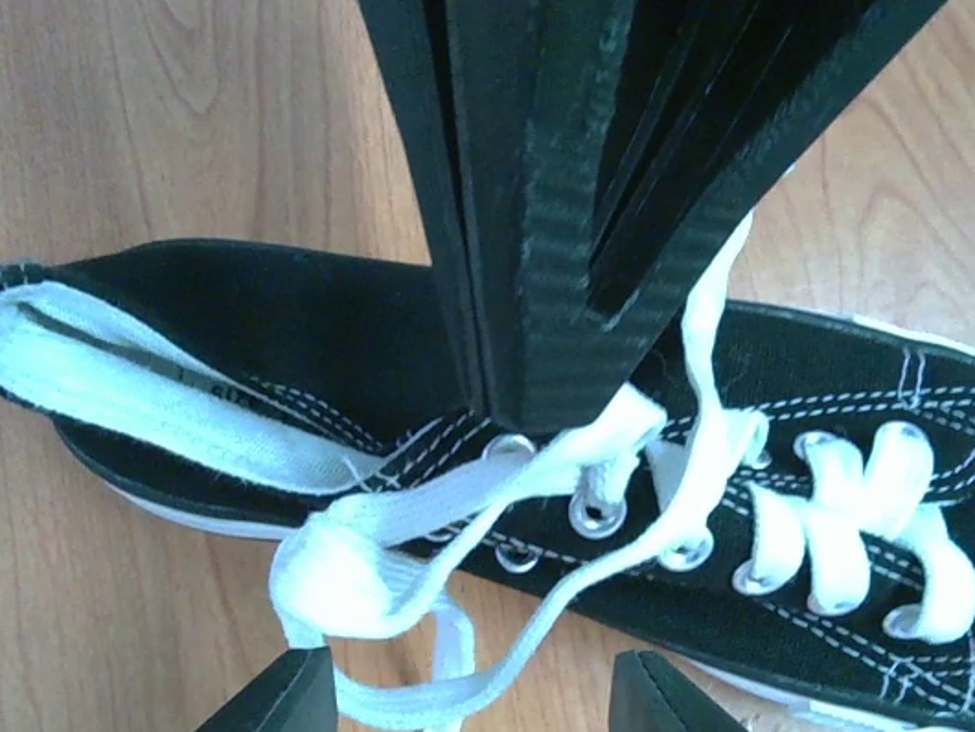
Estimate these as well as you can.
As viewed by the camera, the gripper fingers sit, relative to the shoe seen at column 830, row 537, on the left.
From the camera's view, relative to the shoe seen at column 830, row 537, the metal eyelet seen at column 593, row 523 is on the left.
